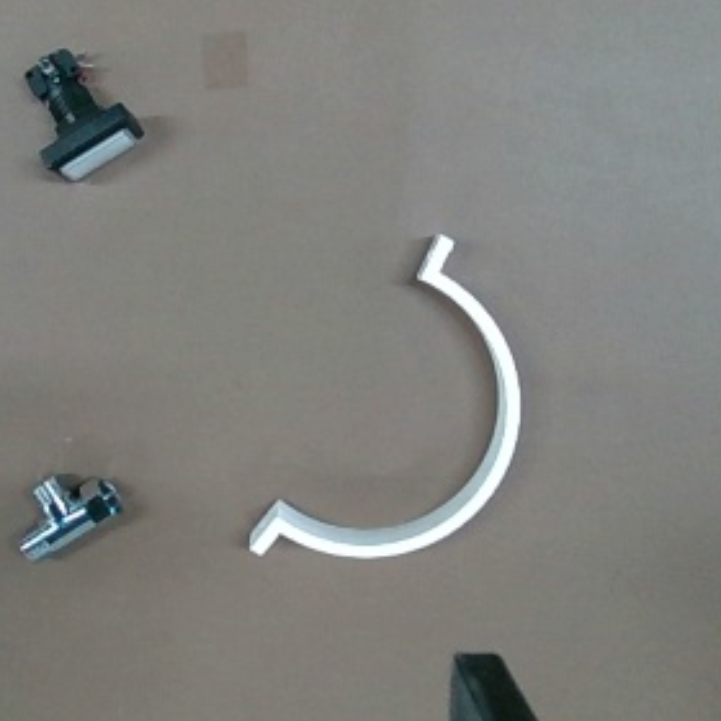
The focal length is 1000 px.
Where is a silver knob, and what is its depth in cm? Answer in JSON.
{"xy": [70, 513], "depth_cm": 53.9}
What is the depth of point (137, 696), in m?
0.56
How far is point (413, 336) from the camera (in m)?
0.53
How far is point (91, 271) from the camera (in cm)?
54.7
